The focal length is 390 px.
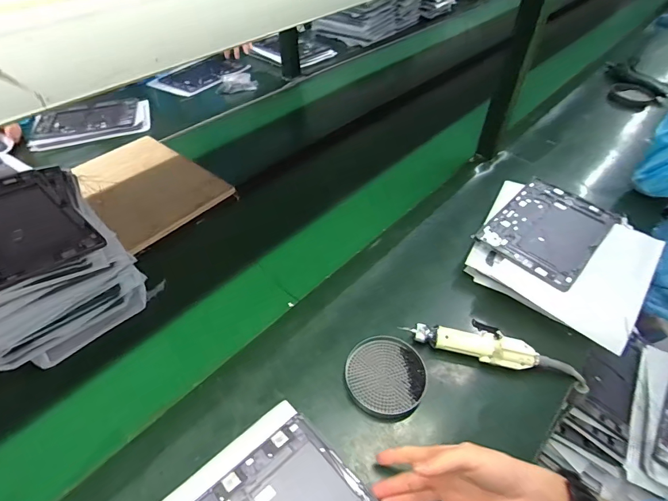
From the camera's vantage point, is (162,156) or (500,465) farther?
(162,156)

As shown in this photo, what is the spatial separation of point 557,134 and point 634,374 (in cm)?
62.8

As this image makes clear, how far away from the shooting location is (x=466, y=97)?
1191 millimetres

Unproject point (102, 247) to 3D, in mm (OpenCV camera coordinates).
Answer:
(-319, -4, 542)

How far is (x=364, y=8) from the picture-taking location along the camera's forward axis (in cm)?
131.9

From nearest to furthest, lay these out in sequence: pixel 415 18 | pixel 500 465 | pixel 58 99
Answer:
1. pixel 58 99
2. pixel 500 465
3. pixel 415 18

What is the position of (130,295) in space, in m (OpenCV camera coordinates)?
(-0.328, 0.072, 0.631)

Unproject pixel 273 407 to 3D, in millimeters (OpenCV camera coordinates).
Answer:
(-82, 212, 529)

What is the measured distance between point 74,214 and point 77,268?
0.102m

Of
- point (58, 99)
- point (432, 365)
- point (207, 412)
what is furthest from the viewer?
point (432, 365)

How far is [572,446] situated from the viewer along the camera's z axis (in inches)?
27.25

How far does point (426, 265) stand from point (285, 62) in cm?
84.7

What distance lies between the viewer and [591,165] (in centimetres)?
106.5

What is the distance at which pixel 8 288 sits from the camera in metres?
0.468

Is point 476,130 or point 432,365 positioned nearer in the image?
point 432,365

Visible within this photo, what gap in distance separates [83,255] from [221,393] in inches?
10.25

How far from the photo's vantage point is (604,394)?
714 mm

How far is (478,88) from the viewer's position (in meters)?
1.130

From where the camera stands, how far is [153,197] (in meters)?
0.811

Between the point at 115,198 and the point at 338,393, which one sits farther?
the point at 115,198

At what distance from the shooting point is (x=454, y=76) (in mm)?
1203

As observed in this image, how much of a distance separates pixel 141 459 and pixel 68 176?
47.4cm

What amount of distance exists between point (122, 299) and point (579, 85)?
3.886ft
